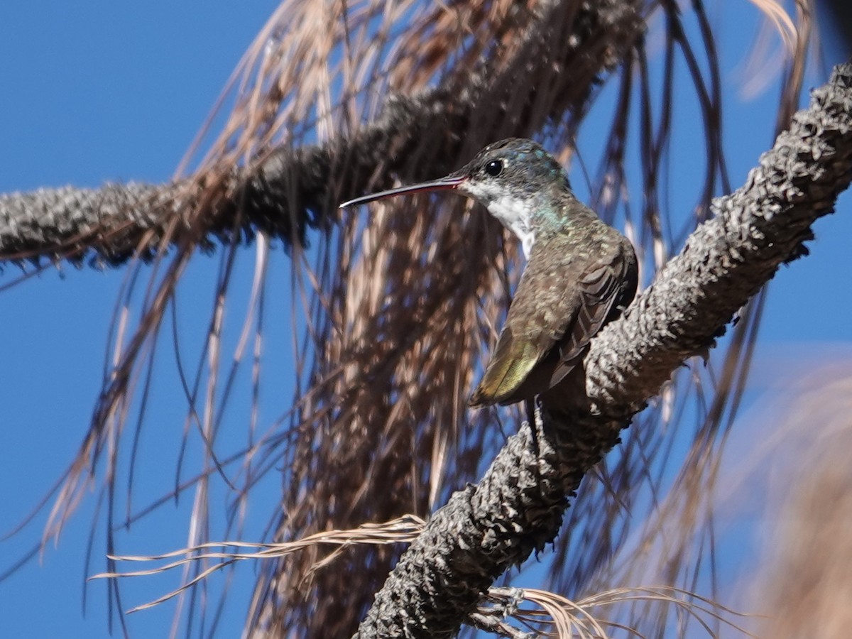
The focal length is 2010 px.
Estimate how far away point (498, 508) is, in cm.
30.8
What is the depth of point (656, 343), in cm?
29.0
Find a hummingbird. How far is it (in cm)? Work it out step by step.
Pixel: (552, 271)
Endpoints: (511, 138), (565, 375)
Apparent size = sqrt((565 - 511)**2 + (375 - 138)**2) = 243 px
Real size ~ 4.3 cm
Depth = focal length * real size / apparent size = 2010 * 4.3 / 243 = 35.6 cm
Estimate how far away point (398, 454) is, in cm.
35.7
